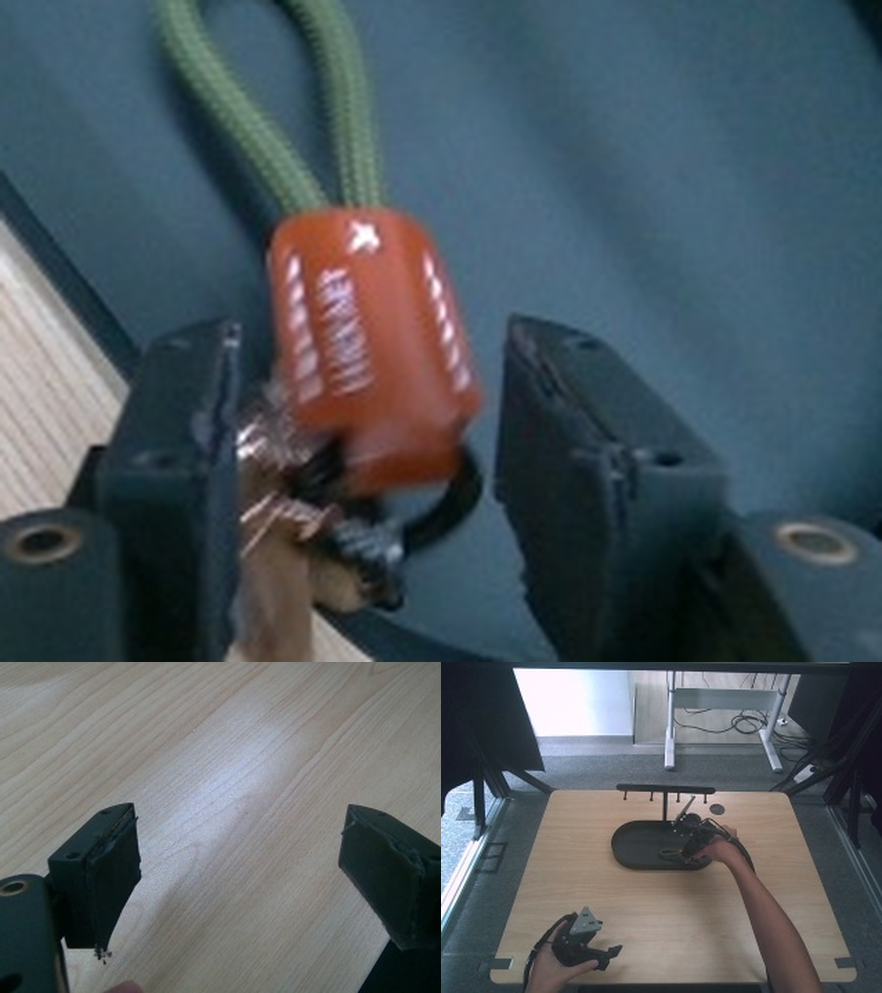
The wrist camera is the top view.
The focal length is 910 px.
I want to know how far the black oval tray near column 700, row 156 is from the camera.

18.0 cm

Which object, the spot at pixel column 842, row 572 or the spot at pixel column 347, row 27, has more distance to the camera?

The spot at pixel column 347, row 27

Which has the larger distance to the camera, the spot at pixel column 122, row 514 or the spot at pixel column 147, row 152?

The spot at pixel column 147, row 152

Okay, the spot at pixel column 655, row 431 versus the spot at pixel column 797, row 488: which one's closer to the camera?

The spot at pixel column 655, row 431

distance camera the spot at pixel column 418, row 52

16.8 cm

